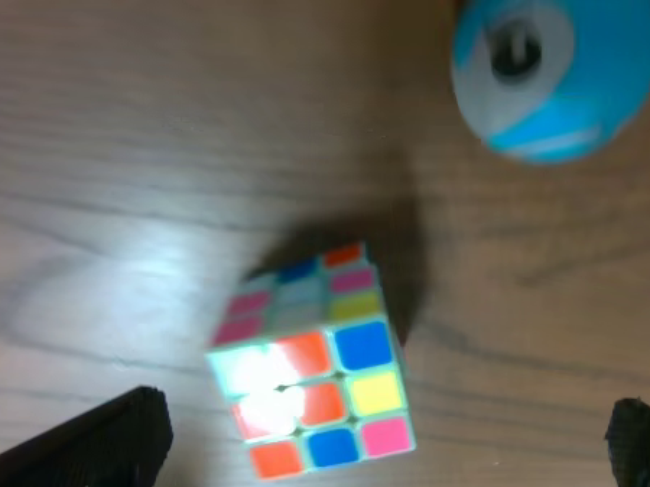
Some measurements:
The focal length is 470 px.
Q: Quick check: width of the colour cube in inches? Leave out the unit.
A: 2.2
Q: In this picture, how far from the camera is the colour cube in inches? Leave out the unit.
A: 5.6
